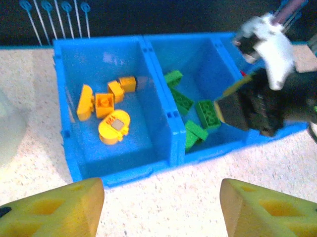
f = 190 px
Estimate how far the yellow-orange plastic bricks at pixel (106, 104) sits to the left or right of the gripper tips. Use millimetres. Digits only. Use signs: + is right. -102
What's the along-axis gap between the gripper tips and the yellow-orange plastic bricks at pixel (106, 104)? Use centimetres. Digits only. 26.2
